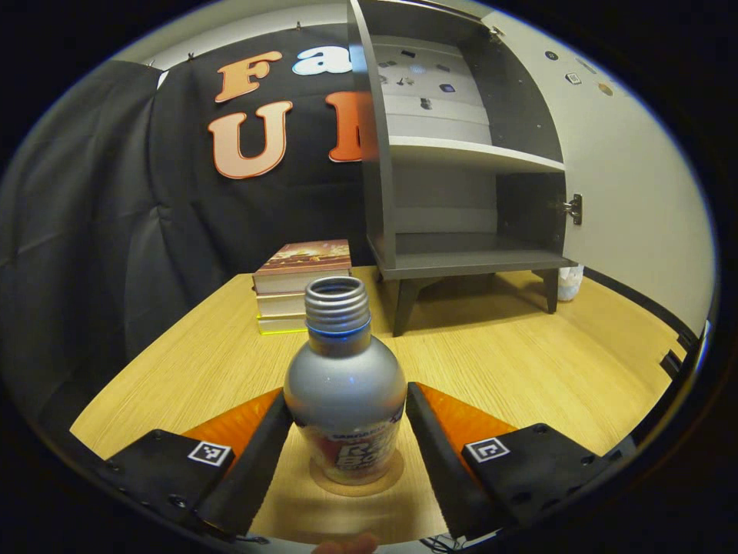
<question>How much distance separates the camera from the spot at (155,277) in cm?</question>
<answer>62.5</answer>
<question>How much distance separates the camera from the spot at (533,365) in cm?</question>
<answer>29.1</answer>
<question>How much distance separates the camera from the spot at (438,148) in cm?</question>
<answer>29.1</answer>
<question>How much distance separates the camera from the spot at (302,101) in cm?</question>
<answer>61.6</answer>
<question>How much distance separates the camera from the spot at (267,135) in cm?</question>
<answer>65.0</answer>
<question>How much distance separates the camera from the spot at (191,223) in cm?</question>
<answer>72.1</answer>
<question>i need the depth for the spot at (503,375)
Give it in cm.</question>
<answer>28.5</answer>
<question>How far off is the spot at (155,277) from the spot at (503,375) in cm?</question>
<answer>101.2</answer>
